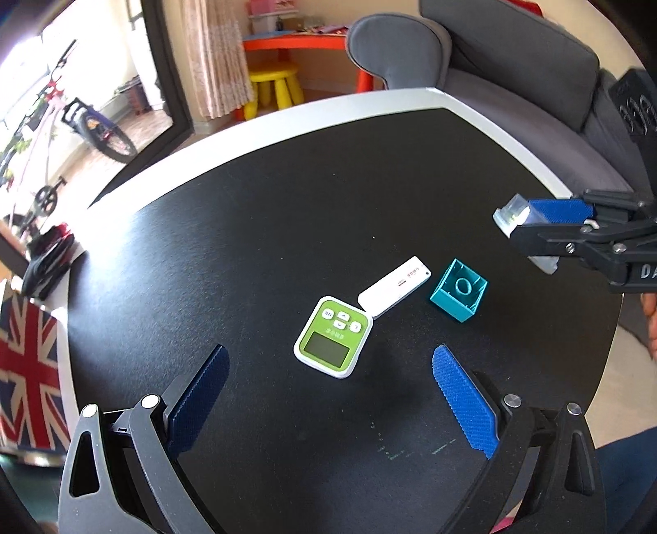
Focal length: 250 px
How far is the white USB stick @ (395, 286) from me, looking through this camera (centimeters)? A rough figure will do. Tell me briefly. Maybe 17 cm.
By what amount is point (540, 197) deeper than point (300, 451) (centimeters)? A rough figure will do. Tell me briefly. 12 cm farther.
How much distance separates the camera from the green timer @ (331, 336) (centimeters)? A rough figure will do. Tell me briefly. Estimated at 16 cm.
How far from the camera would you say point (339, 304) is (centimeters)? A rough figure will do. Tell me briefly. 17 cm.
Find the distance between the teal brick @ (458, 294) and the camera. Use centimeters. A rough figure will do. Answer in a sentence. It's roughly 16 cm from the lens.
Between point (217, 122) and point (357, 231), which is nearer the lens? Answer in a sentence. Pretty sure it's point (357, 231).
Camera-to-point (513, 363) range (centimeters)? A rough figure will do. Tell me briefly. Maybe 15 cm.
